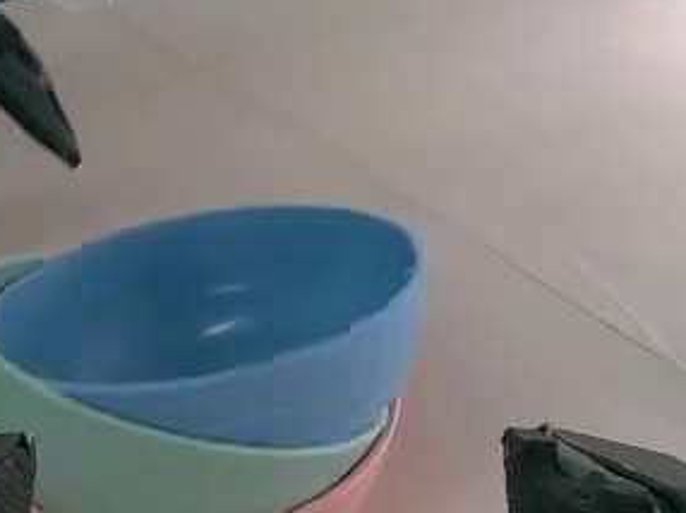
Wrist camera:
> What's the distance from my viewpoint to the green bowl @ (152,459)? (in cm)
Roughly 23.7 centimeters from the viewpoint.
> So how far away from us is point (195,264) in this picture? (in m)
Approximately 0.330 meters.
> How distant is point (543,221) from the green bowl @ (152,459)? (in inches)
Approximately 12.1 inches.
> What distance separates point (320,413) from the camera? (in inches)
Point (320,413) sits about 9.8 inches away.
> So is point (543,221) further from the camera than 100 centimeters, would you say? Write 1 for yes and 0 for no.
0
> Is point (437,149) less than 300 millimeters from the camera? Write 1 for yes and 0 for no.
0
